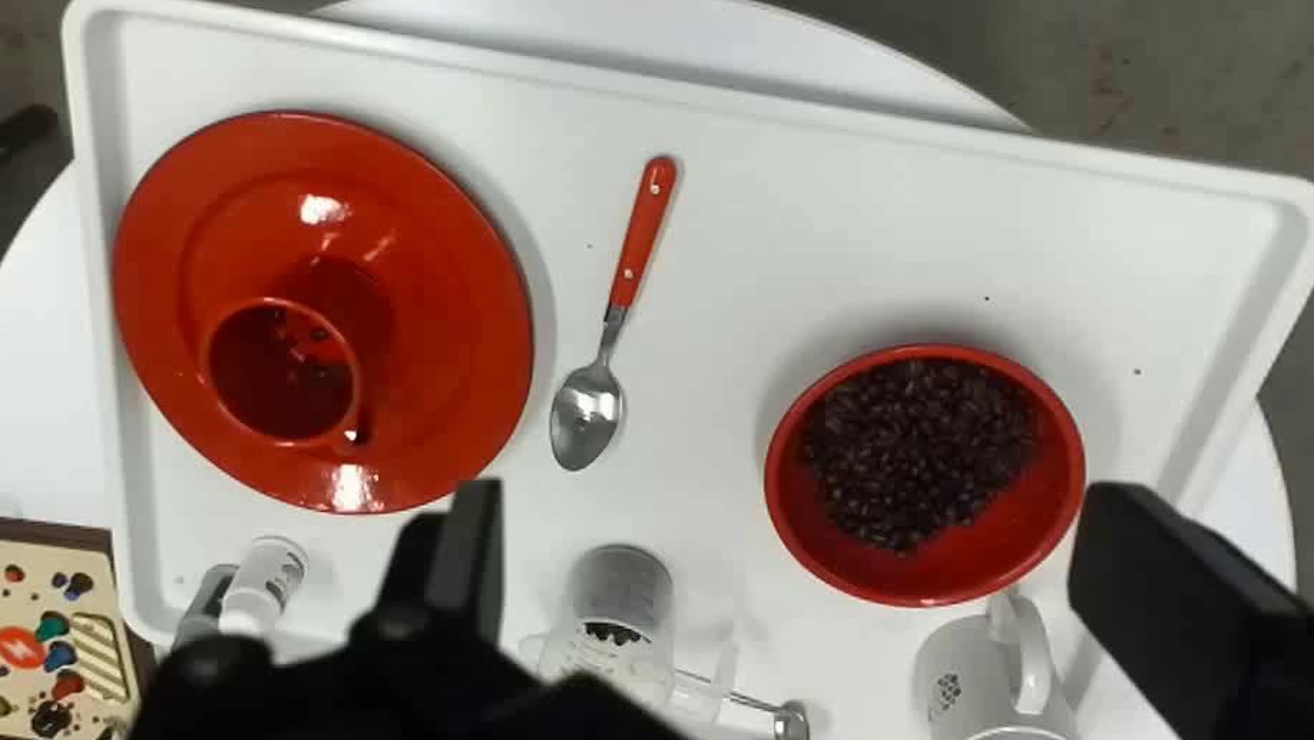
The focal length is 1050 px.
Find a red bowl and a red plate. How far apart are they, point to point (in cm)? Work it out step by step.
Red bowl: pixel (982, 552), depth: about 59.8 cm
Red plate: pixel (281, 190), depth: about 60.0 cm
Offset in the image plane: about 44.9 cm
Depth offset = 60.0 - 59.8 = 0.2 cm
Total distance = sqrt(offset in the image plane^2 + depth offset^2) = sqrt(44.9^2 + 0.2^2) = 44.9 cm
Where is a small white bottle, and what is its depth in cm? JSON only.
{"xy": [270, 574], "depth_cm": 70.5}
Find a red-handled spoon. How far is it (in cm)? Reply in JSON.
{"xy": [588, 402], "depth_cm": 62.4}
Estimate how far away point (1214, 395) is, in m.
0.57
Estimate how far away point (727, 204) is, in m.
0.57
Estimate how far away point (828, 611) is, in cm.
68.4
